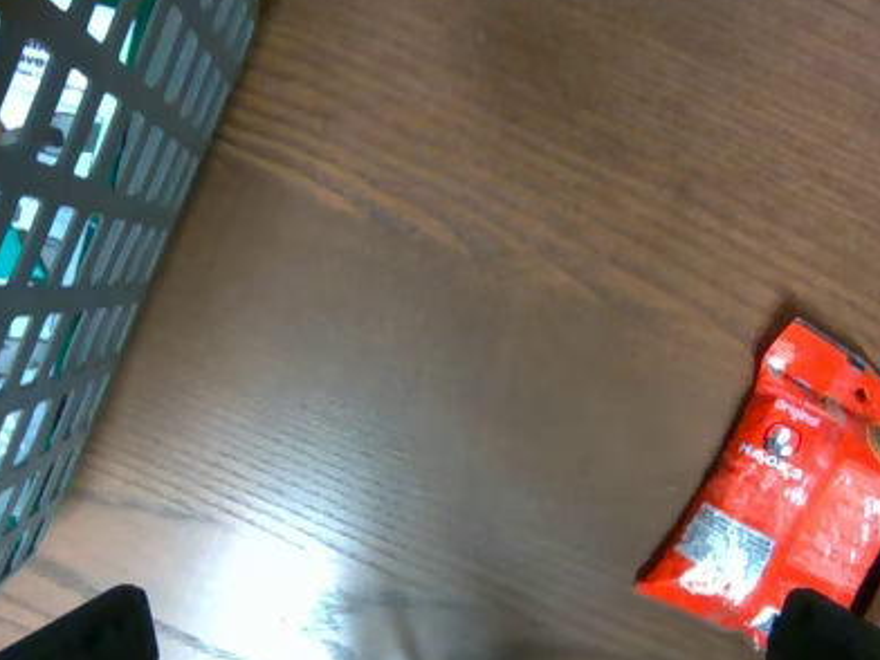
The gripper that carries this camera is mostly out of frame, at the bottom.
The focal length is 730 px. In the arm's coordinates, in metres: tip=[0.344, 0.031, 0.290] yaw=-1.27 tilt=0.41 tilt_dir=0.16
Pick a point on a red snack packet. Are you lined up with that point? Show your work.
Red snack packet: pixel (838, 441)
Where the gripper would land: (419, 405)
Error right in the image ~ 0.214 m
Error up in the image ~ -0.013 m
Image right, in the arm's axes = (cos(yaw), sin(yaw)) = (cos(-1.27), sin(-1.27)) = (0.296, -0.955)
Image up, in the arm's axes = (-sin(yaw), cos(yaw)) = (0.955, 0.296)
Move = error right * image right + error up * image up = 0.214 * (0.296, -0.955) + (-0.013) * (0.955, 0.296) = (0.051, -0.208) m
New position = tip + move = (0.344, 0.031) + (0.051, -0.208) = (0.395, -0.177) m
Length of the move = sqrt(0.051**2 + (-0.208)**2) = 0.214 m
Lined up (within 0.02 m)? 0.214 >= 0.02, so no
